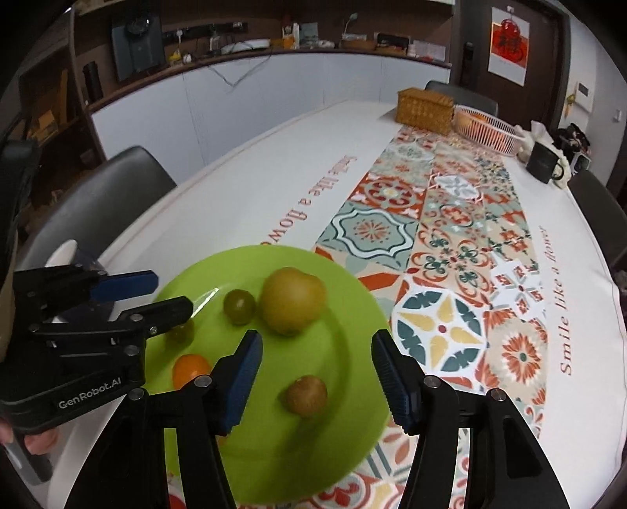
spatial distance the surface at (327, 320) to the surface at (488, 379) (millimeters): 155
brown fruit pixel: (306, 394)
